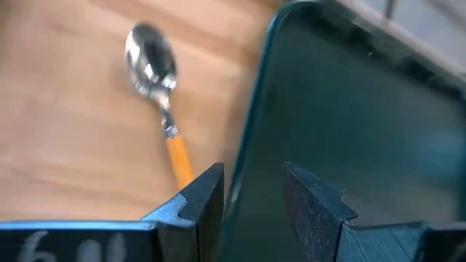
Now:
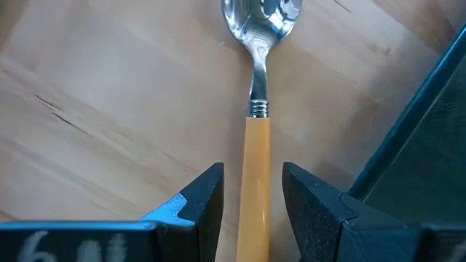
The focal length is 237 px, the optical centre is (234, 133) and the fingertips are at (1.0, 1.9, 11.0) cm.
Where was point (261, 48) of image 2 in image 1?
[162, 97]
